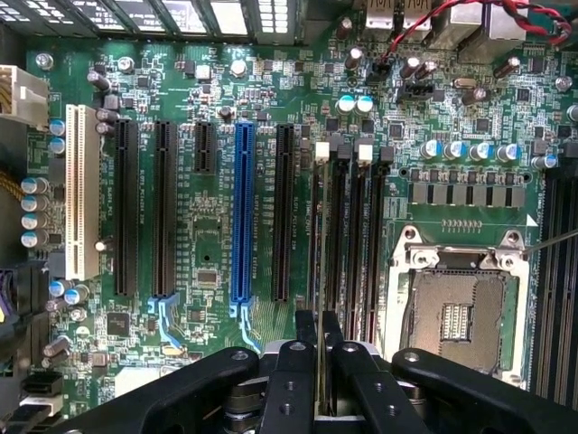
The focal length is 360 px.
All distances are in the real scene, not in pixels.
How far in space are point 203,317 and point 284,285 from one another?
0.05 metres

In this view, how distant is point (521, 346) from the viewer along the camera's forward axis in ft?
0.63

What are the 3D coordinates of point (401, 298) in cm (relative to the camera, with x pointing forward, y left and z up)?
(19.0, -6.1, -4.2)

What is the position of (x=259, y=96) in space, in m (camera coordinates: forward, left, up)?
(0.186, 0.015, 0.065)

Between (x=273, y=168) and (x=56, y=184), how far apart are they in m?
0.12

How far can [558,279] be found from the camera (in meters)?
0.19

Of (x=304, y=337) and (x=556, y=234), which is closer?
(x=304, y=337)

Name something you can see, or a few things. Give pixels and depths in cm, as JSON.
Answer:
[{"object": "CPU socket", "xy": [461, 316], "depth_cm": 19.1}, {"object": "ram", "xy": [321, 227], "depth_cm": 18.7}]

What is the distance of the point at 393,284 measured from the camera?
19.0 cm

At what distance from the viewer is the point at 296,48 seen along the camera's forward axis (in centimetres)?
18.4

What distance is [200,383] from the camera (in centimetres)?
8.9

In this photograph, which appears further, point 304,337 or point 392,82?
point 392,82

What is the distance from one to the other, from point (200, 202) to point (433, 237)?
12.6cm

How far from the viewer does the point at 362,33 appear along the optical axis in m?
0.18

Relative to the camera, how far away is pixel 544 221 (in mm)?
189

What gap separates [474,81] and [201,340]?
19.9 cm

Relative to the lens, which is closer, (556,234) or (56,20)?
(56,20)

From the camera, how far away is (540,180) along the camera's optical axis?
0.19 meters
